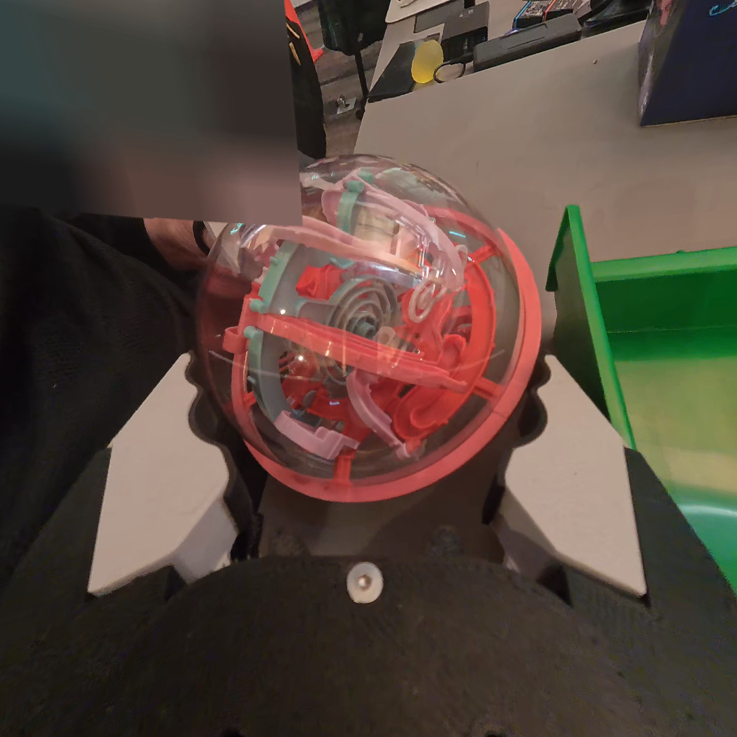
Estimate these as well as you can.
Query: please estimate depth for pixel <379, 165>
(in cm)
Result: 12.5 cm
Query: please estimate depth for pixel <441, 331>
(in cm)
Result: 11.3 cm
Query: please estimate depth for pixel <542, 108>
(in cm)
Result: 34.5 cm
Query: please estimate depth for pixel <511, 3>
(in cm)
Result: 53.4 cm
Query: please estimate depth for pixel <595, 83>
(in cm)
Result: 33.8 cm
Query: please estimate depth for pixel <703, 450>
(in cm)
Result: 16.4 cm
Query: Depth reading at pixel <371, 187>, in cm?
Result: 12.0 cm
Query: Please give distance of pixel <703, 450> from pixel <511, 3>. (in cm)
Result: 77.1 cm
